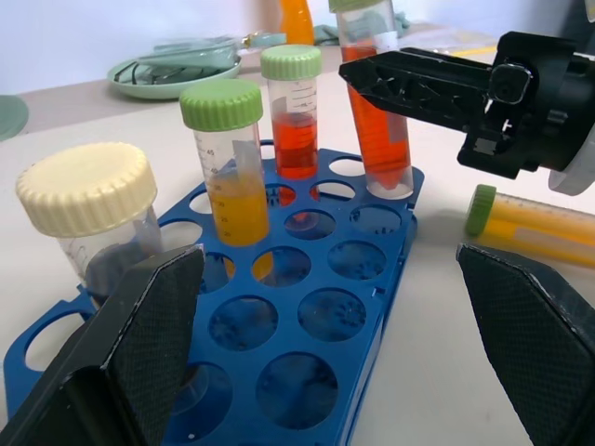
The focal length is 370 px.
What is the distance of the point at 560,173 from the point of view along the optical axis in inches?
7.02

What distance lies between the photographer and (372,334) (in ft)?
0.462

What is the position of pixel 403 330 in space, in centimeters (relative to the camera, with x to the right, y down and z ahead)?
(5.6, 5.5, 19.1)

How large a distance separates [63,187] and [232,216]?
0.282 feet

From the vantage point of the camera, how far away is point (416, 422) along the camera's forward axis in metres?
0.152

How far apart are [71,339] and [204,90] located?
117 mm

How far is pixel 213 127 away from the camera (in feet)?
0.476

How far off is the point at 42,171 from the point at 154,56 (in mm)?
492

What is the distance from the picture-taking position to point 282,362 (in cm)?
14.3

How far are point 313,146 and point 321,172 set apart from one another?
0.019 meters

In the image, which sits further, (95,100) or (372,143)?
(95,100)

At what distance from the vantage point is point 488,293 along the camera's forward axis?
86 mm

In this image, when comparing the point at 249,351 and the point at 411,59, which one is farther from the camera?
the point at 411,59

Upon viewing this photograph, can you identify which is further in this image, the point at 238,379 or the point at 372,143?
the point at 372,143

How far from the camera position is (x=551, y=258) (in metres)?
0.224

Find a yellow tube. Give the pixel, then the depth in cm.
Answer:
[540, 232], 22.1 cm

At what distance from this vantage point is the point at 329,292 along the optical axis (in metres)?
0.161

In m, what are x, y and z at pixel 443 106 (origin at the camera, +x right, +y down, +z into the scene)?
(0.068, -0.055, 0.170)
